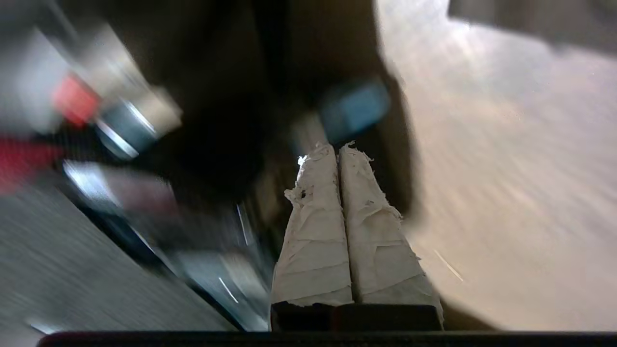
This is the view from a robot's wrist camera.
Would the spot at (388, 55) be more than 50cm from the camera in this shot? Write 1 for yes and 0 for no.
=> 0
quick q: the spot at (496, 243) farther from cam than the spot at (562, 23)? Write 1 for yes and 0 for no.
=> 1
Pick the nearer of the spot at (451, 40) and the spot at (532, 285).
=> The spot at (451, 40) is closest.
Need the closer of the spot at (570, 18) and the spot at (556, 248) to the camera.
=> The spot at (570, 18), I think.
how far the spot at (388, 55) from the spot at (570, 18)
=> Estimated: 11.0cm.
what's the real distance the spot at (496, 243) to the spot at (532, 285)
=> I'd say 6.4cm.
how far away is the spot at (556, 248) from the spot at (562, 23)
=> My estimate is 19.6cm.
